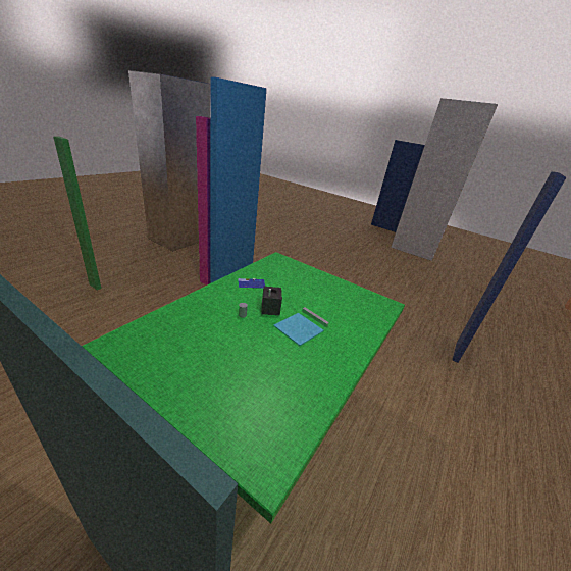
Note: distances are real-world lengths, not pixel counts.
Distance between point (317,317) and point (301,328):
67 millimetres
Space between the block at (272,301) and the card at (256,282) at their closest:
79 millimetres
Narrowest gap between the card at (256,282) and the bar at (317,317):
157 millimetres
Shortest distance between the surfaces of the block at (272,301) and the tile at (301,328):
25 millimetres
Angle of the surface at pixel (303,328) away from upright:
90 degrees
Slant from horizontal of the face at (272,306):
90 degrees
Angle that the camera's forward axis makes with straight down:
59 degrees
